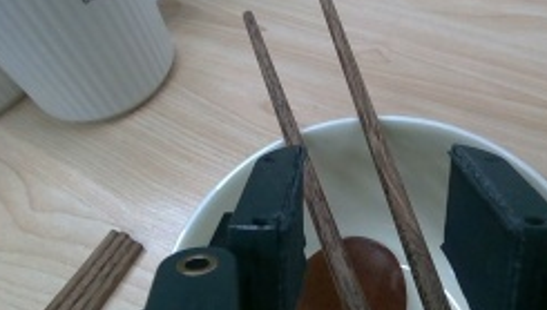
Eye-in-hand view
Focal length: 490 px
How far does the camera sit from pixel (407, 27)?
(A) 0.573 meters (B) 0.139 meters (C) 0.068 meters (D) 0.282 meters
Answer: D
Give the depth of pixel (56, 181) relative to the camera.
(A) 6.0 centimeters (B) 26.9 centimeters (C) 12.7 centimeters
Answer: B
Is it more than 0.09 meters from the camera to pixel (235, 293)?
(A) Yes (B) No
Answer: B
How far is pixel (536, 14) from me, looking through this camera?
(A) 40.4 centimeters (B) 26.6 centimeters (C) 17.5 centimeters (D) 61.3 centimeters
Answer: B
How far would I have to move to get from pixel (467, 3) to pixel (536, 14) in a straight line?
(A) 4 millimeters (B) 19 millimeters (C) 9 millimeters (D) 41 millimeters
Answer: D
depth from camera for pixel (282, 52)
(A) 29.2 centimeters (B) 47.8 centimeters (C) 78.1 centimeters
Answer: A
